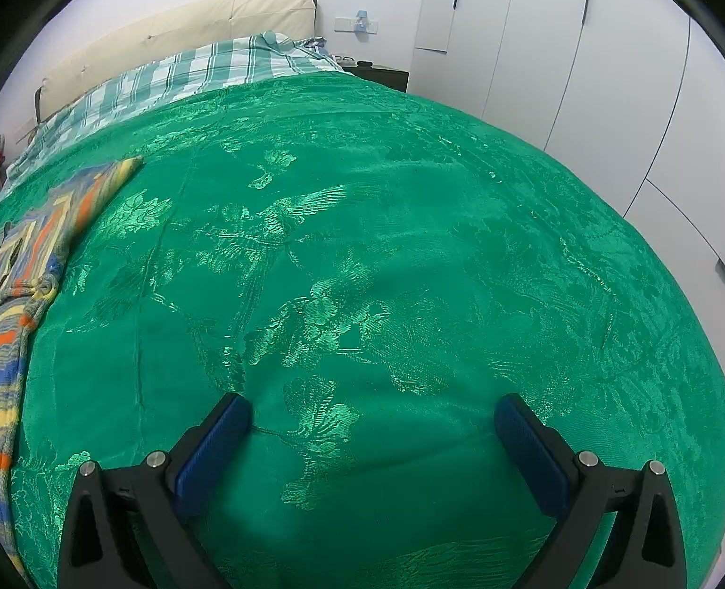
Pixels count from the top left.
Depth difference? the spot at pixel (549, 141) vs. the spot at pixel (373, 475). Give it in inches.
That's about 27.9 inches.
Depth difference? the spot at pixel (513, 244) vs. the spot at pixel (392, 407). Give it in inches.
That's about 2.2 inches.
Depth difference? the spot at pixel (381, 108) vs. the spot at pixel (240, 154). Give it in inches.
That's about 4.1 inches.
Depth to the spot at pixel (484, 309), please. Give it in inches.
Estimated at 4.4 inches.
